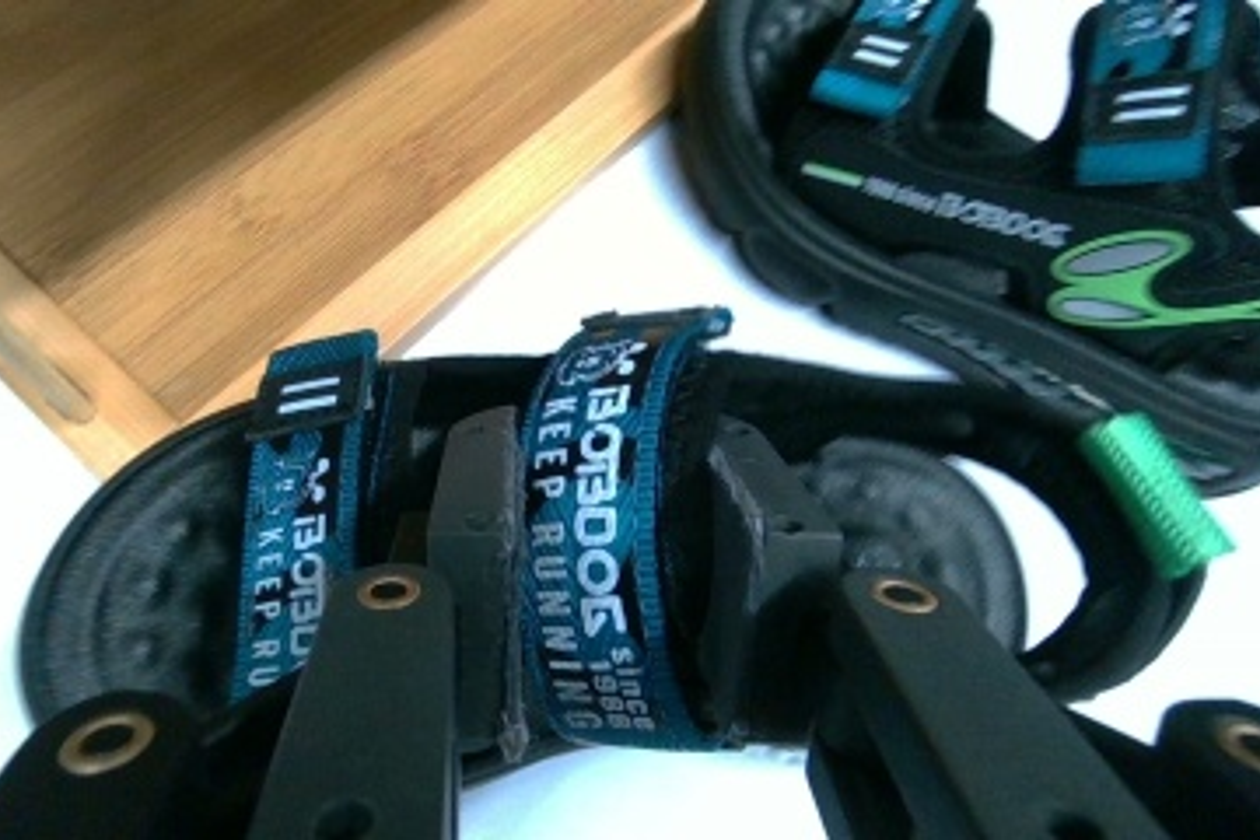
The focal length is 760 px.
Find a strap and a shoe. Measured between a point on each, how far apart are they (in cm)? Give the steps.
Strap: at (313, 404), depth: about 10.0 cm
Shoe: at (551, 463), depth: about 9.1 cm
Gap across the image: about 3.2 cm
Depth gap = 10.0 - 9.1 = 0.9 cm
Straight-line distance = sqrt(gap across the image^2 + depth gap^2) = sqrt(3.2^2 + 0.9^2) = 3.3 cm
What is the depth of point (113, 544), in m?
0.11
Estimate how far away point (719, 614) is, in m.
0.08
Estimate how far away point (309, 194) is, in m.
0.20
